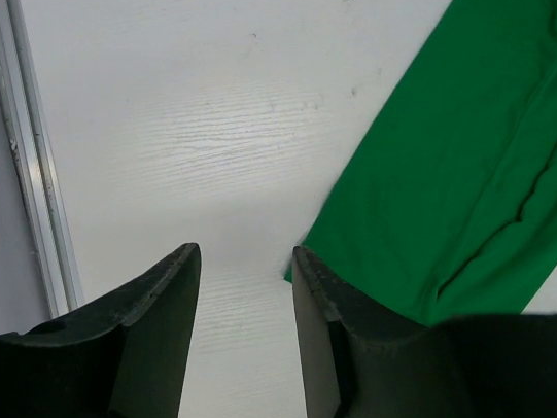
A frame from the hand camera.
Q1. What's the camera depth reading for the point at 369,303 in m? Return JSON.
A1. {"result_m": 0.091}

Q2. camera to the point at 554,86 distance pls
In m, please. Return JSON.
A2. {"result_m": 0.383}

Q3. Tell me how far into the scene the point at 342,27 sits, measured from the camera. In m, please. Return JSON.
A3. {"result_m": 0.362}

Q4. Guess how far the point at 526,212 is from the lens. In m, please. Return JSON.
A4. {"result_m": 0.387}

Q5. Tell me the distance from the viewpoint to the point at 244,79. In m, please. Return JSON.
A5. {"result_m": 0.356}

